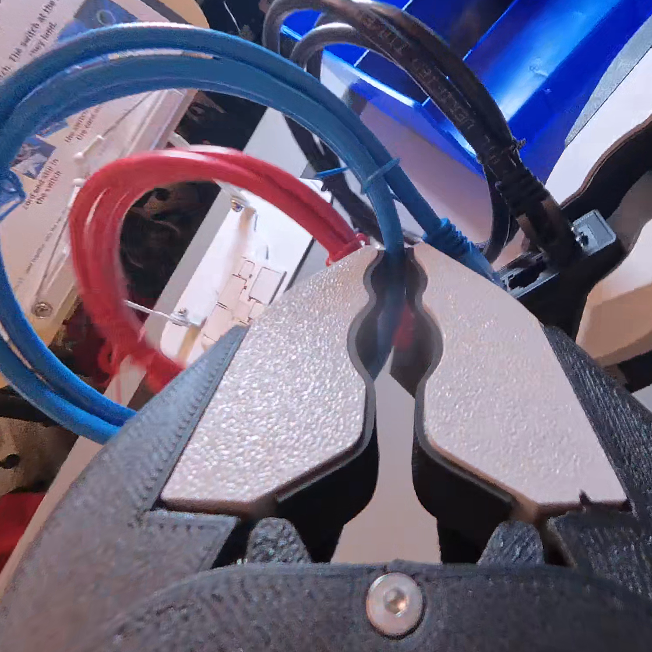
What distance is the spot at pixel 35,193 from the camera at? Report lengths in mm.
about 350 mm
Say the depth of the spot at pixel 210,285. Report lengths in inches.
about 20.7 in
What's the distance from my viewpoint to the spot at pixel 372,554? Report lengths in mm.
about 296 mm
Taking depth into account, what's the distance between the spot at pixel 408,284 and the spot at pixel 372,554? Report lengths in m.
about 0.229 m
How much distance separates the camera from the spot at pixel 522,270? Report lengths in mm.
about 138 mm
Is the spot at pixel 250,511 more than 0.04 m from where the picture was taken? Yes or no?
yes
